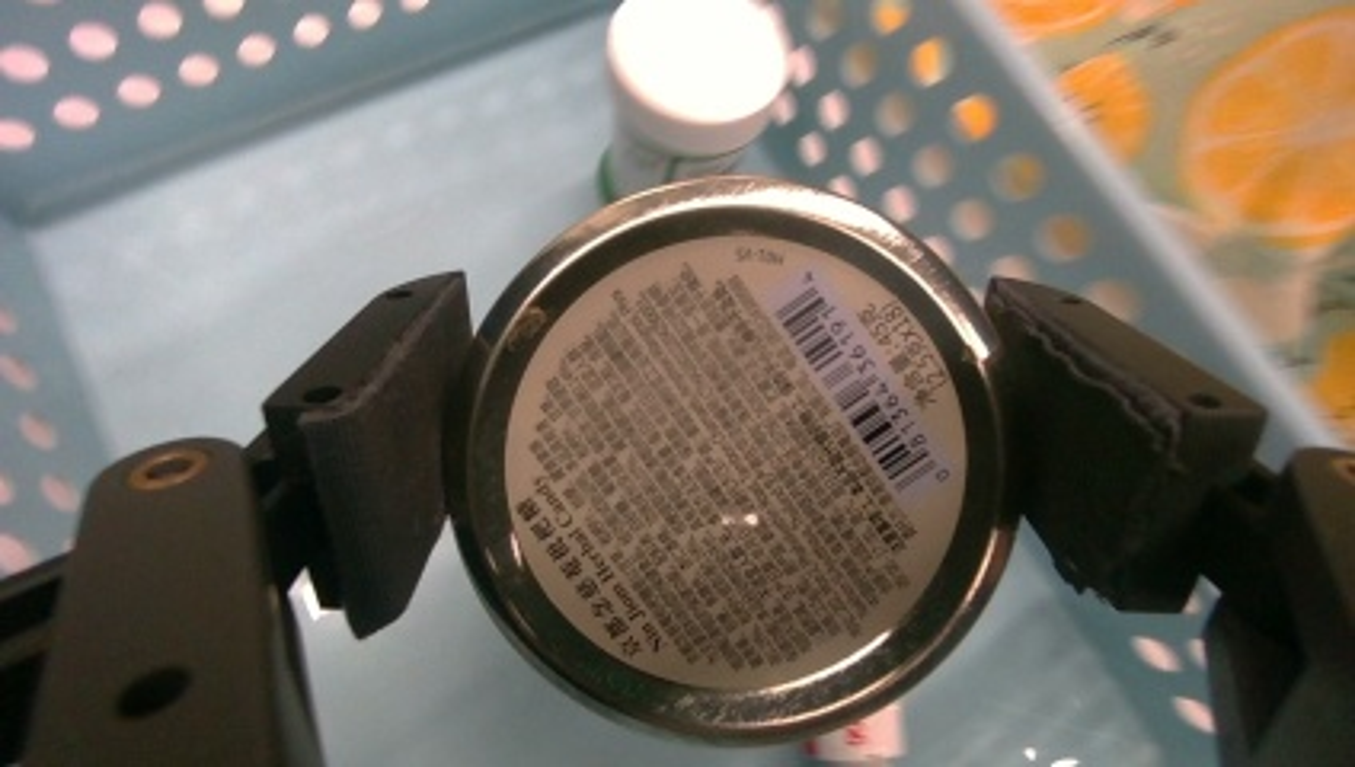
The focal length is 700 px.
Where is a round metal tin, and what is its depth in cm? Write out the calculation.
Pixel: (730, 519)
Endpoints: (452, 487), (999, 435)
Apparent span = sqrt((999 - 452)^2 + (487 - 435)^2) = 549 px
Real span: about 5.9 cm
Distance from the camera = focal length * real span / apparent span = 700 * 5.9 / 549 = 7.5 cm
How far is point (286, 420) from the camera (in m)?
0.06
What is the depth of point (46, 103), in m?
0.17
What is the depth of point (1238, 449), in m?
0.06
